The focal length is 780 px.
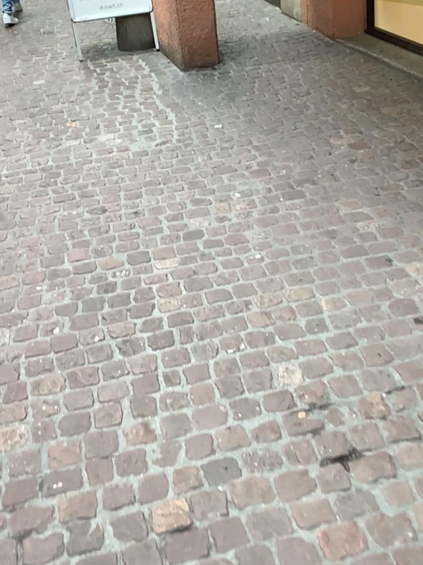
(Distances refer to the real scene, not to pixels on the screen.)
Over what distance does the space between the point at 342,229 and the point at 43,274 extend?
1233mm

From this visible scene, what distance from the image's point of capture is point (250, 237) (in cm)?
326

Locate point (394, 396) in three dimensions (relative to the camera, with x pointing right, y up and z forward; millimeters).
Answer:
(538, -334, 2320)

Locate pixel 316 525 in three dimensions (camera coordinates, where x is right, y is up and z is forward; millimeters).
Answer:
(256, -588, 1943)

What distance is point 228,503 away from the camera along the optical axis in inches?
80.1

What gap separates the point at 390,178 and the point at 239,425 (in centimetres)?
177

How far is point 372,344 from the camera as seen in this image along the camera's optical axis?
2544 millimetres

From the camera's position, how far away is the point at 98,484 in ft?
7.02

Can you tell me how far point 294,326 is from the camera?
268cm

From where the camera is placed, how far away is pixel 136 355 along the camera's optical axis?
263 cm

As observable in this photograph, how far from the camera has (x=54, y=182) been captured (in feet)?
13.1

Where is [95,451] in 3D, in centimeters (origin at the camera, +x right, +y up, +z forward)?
(-33, -47, 225)

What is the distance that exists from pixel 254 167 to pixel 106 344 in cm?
151

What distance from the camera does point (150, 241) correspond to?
3323 mm

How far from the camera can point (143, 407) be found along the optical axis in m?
2.40
